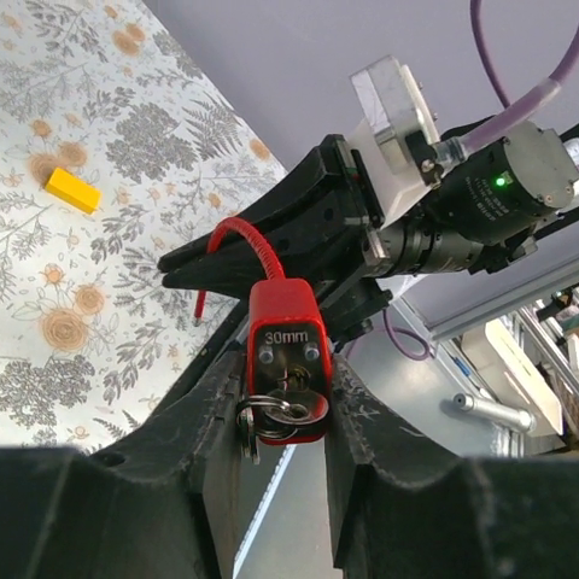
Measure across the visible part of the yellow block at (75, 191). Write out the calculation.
Actual size ~ 5.0 cm
Edge pixels: (51, 177), (97, 204)
Size in pixels = sqrt((97 - 51)**2 + (204 - 177)**2) = 53 px
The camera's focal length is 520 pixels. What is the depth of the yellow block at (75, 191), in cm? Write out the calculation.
Distance = focal length * actual size / size in pixels = 520 * 5.0 / 53 = 49.1 cm
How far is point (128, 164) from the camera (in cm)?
60.2
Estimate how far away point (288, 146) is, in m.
0.85
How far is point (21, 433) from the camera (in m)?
0.39
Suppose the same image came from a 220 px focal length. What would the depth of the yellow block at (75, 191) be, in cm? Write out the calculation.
Distance = focal length * actual size / size in pixels = 220 * 5.0 / 53 = 20.8 cm
